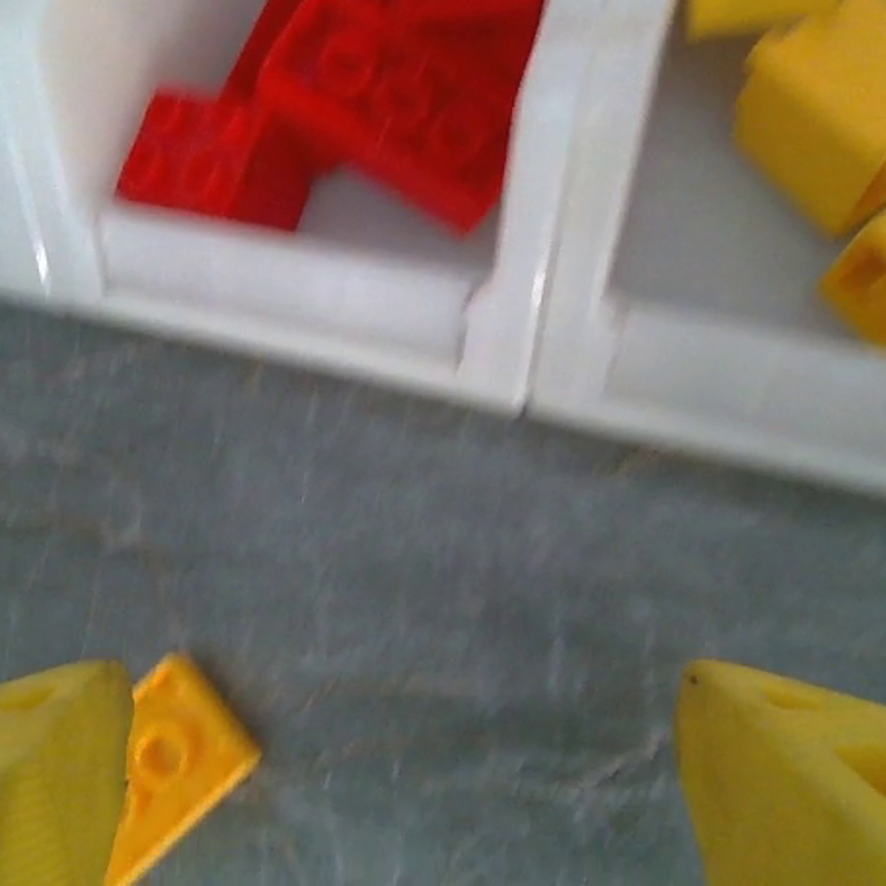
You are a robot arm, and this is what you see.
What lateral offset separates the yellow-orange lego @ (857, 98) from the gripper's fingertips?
right 99 mm

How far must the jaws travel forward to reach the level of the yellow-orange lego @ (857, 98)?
109 mm

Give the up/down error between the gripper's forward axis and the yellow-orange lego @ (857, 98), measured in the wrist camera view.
up 62 mm

